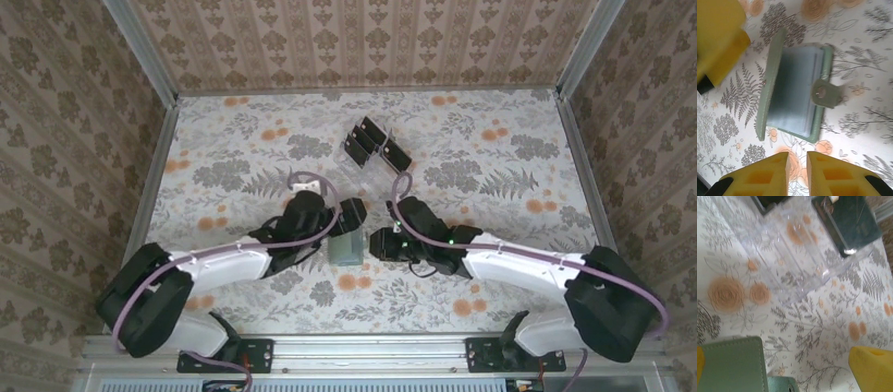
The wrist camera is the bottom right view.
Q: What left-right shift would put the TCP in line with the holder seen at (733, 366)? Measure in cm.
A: 4.5 left
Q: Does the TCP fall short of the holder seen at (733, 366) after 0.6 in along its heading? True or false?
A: True
